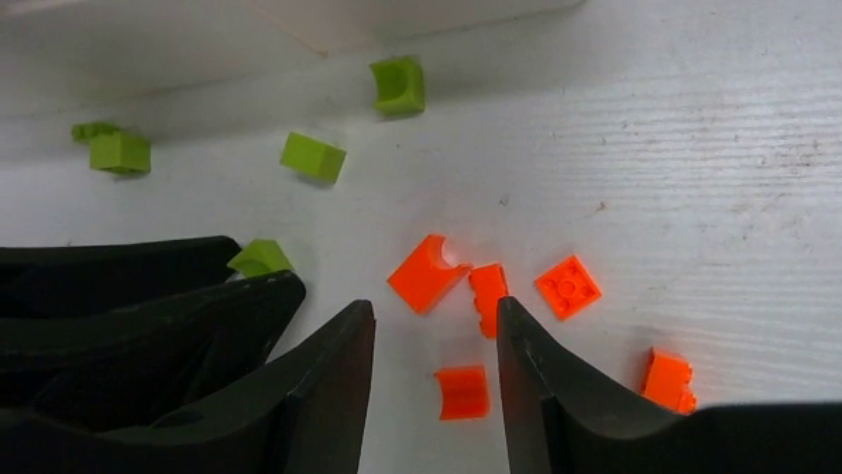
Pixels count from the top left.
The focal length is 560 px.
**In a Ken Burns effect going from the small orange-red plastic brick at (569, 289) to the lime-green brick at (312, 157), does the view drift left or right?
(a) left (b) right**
(a)

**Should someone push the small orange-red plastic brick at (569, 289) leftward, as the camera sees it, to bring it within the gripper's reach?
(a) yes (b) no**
(a)

